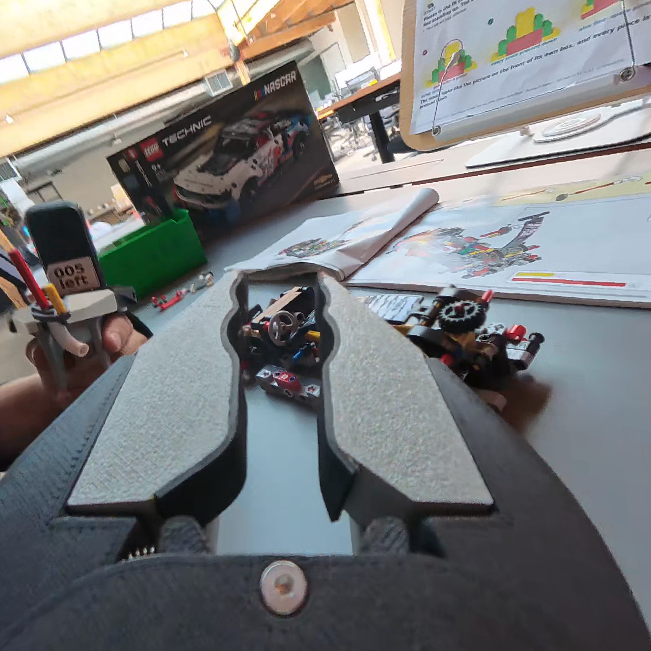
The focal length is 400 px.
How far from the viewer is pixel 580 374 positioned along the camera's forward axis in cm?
21.3

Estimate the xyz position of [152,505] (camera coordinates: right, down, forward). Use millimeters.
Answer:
(-28, 29, 61)

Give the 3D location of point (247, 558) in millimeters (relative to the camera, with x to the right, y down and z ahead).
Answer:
(-11, 31, 52)

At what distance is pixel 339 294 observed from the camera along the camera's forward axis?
120 millimetres

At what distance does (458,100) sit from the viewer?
0.509m

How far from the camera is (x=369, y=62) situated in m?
4.977

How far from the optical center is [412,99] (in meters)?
0.559

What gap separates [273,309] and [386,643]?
0.833 ft

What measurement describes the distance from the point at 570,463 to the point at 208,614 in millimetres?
172

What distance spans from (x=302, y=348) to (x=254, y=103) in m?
0.727

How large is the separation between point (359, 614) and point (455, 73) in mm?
600

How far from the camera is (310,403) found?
0.865 feet

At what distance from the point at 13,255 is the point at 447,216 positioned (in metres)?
0.401

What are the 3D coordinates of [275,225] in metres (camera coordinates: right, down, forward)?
(-0.110, -0.207, 0.792)

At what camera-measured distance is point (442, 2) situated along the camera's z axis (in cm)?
51.4

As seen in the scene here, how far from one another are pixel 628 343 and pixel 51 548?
253 millimetres

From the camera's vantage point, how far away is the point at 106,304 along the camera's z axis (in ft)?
0.820

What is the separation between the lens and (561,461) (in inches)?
7.00
